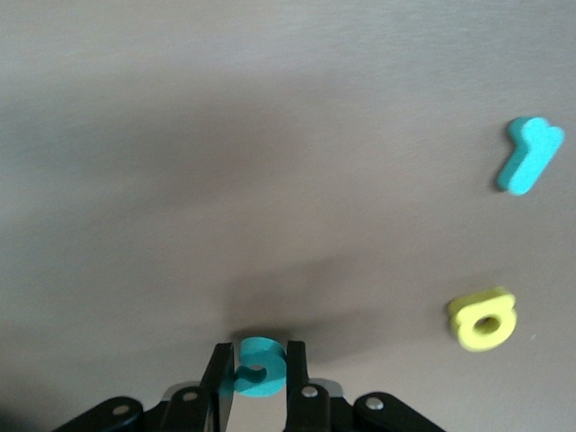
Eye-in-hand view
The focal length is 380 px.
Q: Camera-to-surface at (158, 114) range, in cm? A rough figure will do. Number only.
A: 13
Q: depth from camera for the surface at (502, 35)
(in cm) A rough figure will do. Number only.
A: 13
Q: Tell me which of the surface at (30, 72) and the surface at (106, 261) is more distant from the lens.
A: surface at (106, 261)
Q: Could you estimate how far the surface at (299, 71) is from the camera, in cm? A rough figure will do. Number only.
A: 13
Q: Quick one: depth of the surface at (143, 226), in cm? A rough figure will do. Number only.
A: 14
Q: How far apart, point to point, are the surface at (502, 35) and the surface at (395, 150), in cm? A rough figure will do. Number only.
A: 5
